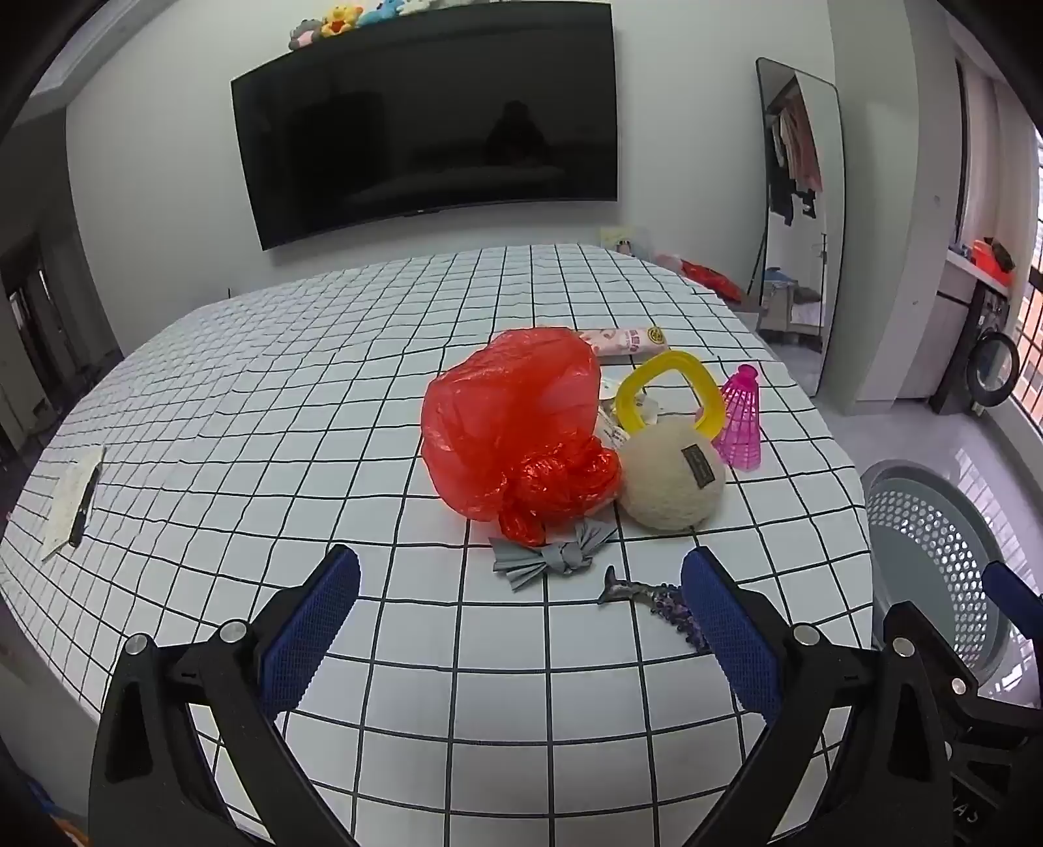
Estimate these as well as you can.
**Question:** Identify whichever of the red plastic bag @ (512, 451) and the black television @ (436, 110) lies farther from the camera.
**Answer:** The black television.

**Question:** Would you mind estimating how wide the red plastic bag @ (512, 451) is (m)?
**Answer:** 0.099 m.

